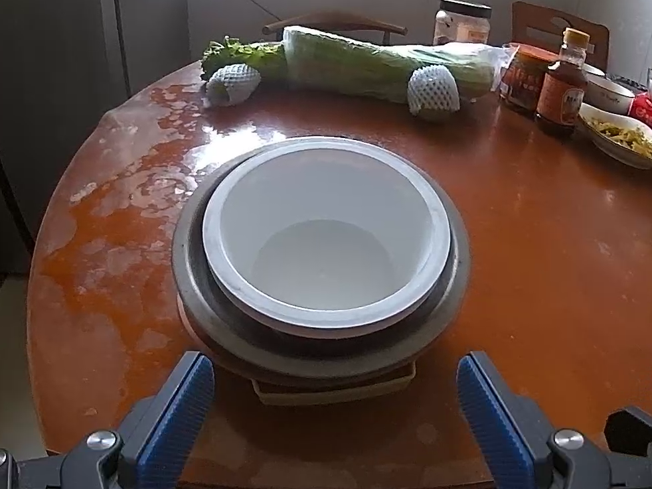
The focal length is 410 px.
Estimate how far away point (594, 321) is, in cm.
24.6
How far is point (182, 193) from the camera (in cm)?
33.1
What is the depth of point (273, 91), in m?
0.527
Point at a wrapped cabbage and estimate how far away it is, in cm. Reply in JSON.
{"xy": [383, 68], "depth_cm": 47.0}
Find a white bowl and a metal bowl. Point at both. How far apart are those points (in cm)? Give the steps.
White bowl: pixel (323, 231), depth: about 22.2 cm
Metal bowl: pixel (204, 304), depth: about 16.6 cm
Gap across the image: about 5.9 cm
Depth gap = 22.2 - 16.6 = 5.6 cm
Distance = sqrt(gap across the image^2 + depth gap^2) = sqrt(5.9^2 + 5.6^2) = 8.1 cm
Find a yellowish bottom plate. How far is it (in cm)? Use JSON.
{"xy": [336, 391], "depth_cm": 17.2}
